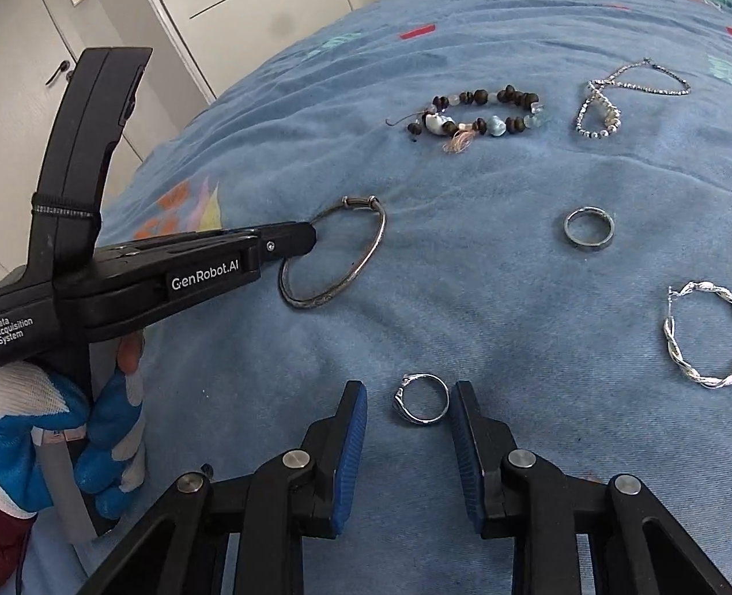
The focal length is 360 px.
[INFO] range to the point at (523, 241): 5 inches
[INFO] the point at (172, 198) depth (from camera): 12 inches
[INFO] the point at (620, 466) z distance from camera: 3 inches
[INFO] depth of the point at (462, 207): 6 inches
[INFO] excess range of the point at (160, 433) relative to the point at (587, 577): 4 inches
